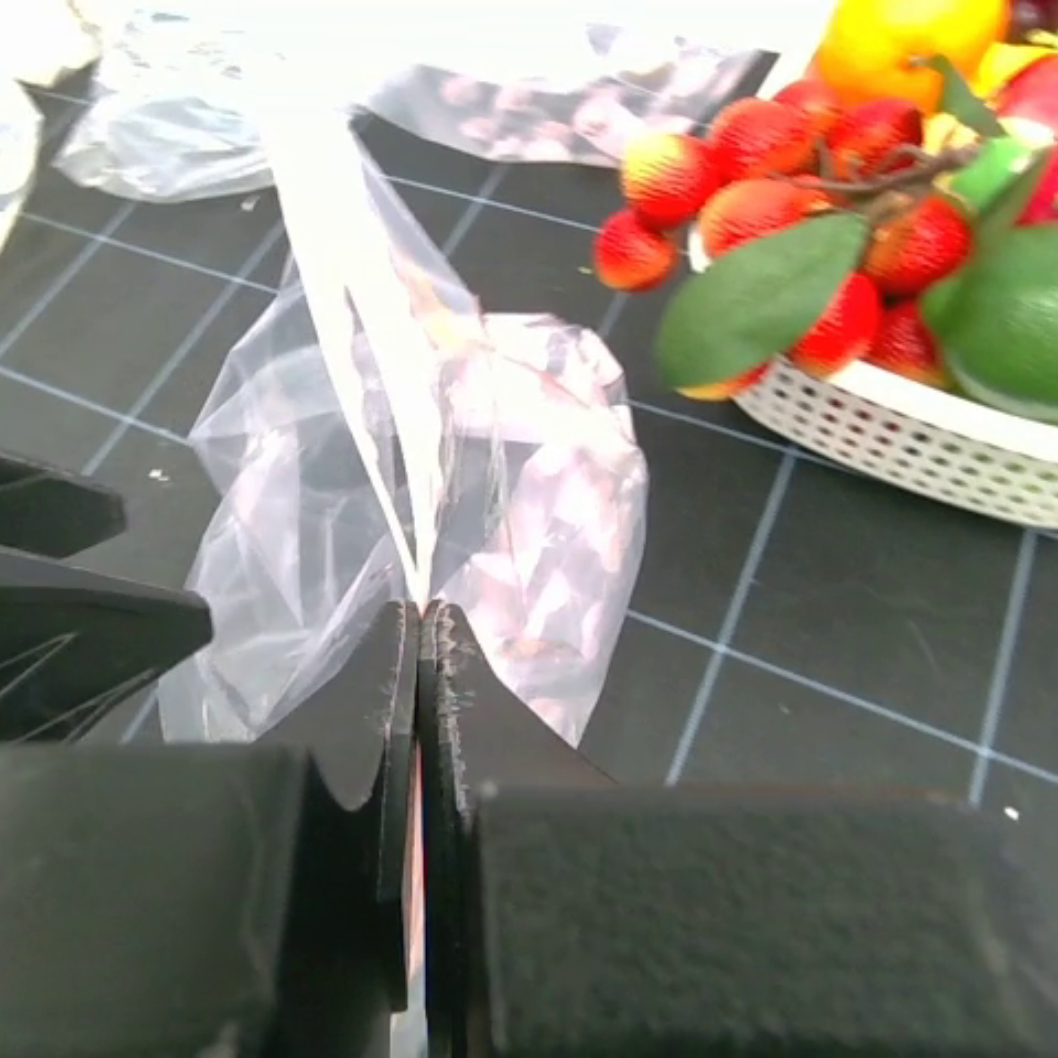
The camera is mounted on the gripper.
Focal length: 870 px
[request] If the green leaf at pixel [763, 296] and the glossy green round fruit at pixel [1032, 325] traded places, would the green leaf then be on the left or right of the glossy green round fruit at pixel [1032, 325] in the photo?
[reply] right
[request] From the viewpoint of someone facing the lens, which side is the green leaf on when compared to the glossy green round fruit at pixel [1032, 325], left or right?
[reply] right
